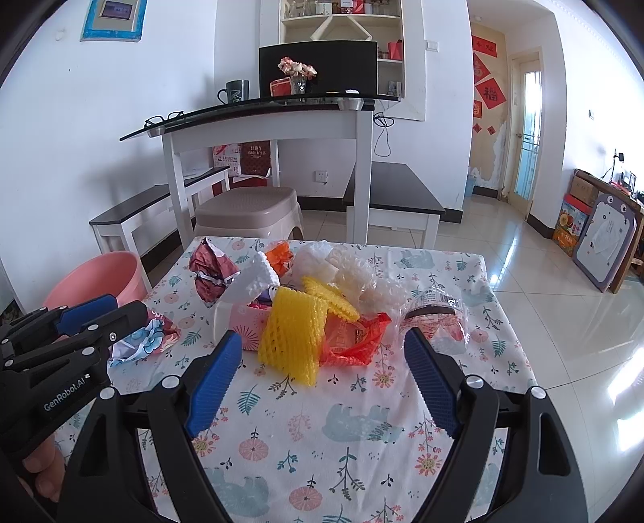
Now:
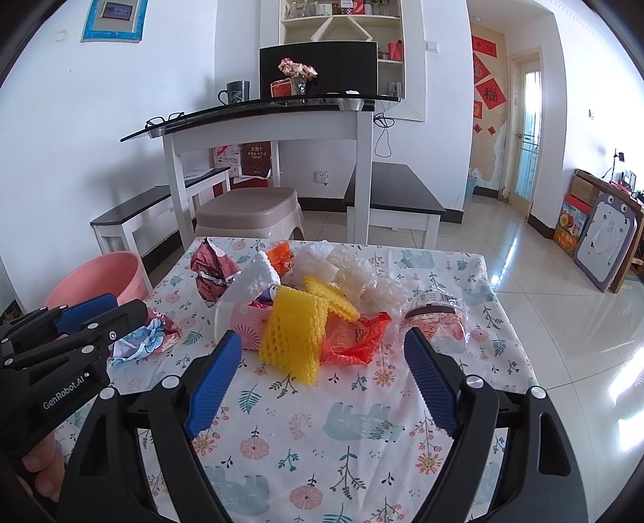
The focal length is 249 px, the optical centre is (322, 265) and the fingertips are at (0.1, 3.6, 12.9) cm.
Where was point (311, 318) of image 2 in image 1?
[310, 319]
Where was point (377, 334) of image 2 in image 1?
[376, 335]
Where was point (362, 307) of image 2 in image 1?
[362, 308]
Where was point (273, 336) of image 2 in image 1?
[272, 337]
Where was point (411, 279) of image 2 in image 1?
[411, 279]
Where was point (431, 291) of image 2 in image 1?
[430, 292]
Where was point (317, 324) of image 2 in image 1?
[317, 325]
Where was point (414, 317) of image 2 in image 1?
[413, 317]
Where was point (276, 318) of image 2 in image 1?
[275, 318]
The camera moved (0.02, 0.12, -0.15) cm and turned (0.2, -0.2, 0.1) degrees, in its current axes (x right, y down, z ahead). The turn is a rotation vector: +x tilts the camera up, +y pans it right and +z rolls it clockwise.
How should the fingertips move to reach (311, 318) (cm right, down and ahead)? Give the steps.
Same point in image 1: (310, 319)
Lens distortion: small
Without the rotation = (310, 319) rotated by (-0.2, 0.2, -0.1) degrees = (311, 320)
Disparity in y = 320 - 318 = 2 px, too small to triangulate
Depth ≈ 20.0 cm
Right of the camera = (x - centre x) · depth / focal length = (311 - 322) · 20.0 / 249 = -0.9 cm
Down from the camera = (y - centre y) · depth / focal length = (318 - 265) · 20.0 / 249 = 4.3 cm
Offset = (right, down, depth) - fingertips = (-0.9, 4.3, 20.0) - (0.1, 3.6, 12.9) = (-1.0, 0.7, 7.1) cm
Is that point where the fingertips would close? no
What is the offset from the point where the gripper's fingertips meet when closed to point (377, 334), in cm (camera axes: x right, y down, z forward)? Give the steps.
Same point in image 1: (376, 335)
Lens distortion: small
Without the rotation = (376, 335) rotated by (-0.2, 0.2, -0.1) degrees = (377, 336)
Disparity in y = 336 - 334 = 2 px, too small to triangulate
Depth ≈ 19.9 cm
Right of the camera ≈ 4.6 cm
Down from the camera ≈ 5.8 cm
Offset = (right, down, depth) - fingertips = (4.6, 5.8, 19.9) - (0.1, 3.6, 12.9) = (4.5, 2.2, 7.0) cm
Is that point where the fingertips would close? no
